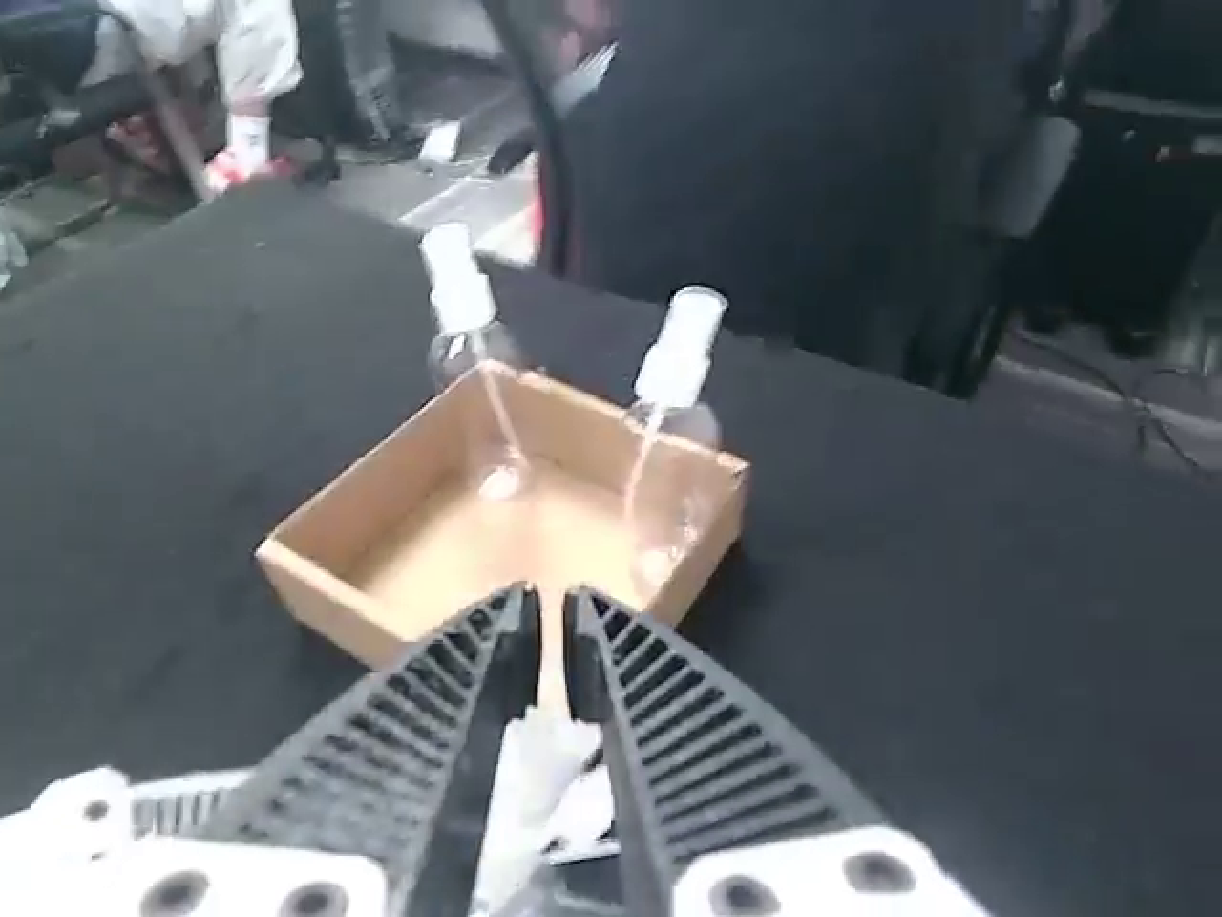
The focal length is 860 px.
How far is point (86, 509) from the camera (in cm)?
44.0
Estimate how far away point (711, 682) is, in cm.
10.4
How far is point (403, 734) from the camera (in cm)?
9.5
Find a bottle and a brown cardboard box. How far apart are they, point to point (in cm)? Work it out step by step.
Bottle: pixel (506, 463), depth: about 43.8 cm
Brown cardboard box: pixel (396, 545), depth: about 41.2 cm
Difference across the image: about 6.3 cm
Depth difference = 43.8 - 41.2 = 2.6 cm
Distance = sqrt(difference across the image^2 + depth difference^2) = sqrt(6.3^2 + 2.6^2) = 6.8 cm
